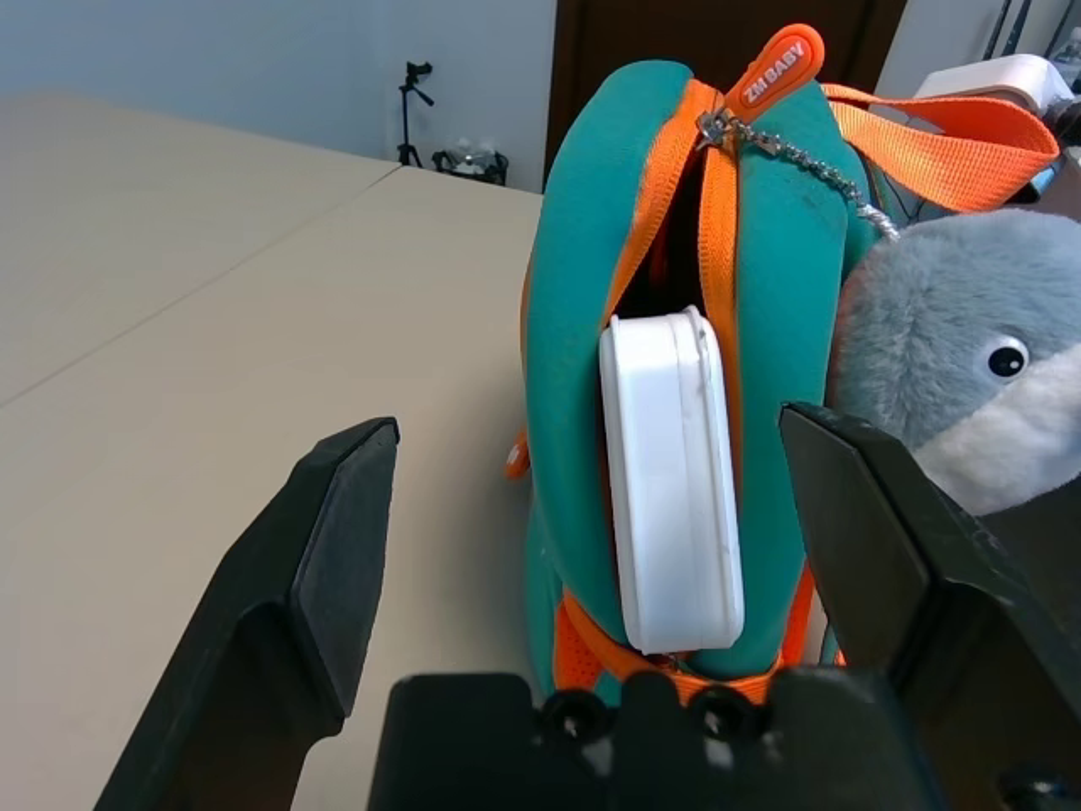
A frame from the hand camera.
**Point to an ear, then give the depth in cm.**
I can't answer that: there isn't an ear in the photo.

